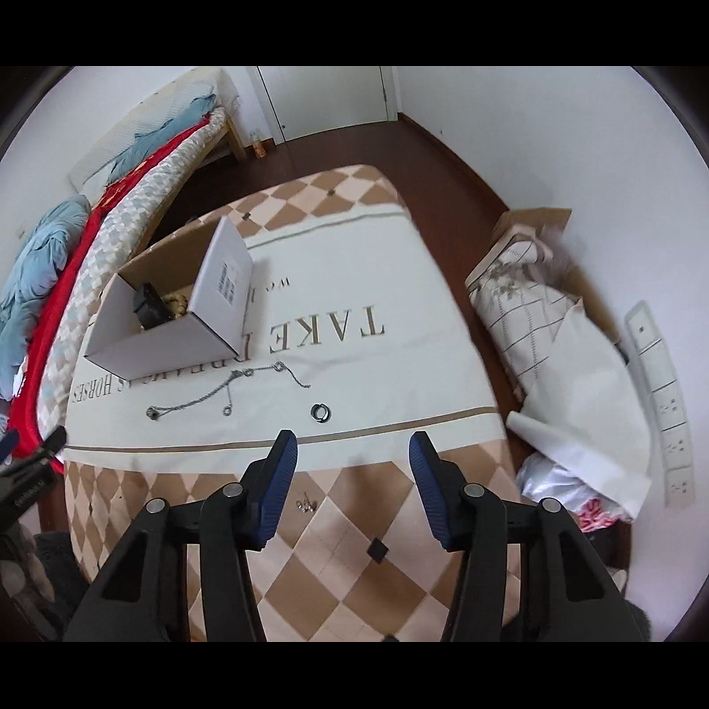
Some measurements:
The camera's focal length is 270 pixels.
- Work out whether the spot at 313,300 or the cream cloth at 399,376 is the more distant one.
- The spot at 313,300, I'd say.
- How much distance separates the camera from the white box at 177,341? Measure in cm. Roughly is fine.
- Around 19 centimeters.
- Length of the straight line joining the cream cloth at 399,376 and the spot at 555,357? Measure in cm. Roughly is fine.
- About 40 centimeters apart.
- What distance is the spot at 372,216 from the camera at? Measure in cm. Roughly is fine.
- I'd say 27 centimeters.
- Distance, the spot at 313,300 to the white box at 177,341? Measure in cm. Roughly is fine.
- It comes to 12 centimeters.
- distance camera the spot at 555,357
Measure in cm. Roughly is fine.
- Maybe 40 centimeters.
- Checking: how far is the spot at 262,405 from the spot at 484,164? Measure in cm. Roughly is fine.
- The distance is about 117 centimeters.
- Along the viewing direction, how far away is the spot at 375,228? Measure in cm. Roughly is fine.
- Maybe 26 centimeters.
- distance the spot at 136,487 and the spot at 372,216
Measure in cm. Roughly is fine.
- Just about 38 centimeters.
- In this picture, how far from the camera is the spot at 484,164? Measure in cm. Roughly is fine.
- I'd estimate 77 centimeters.
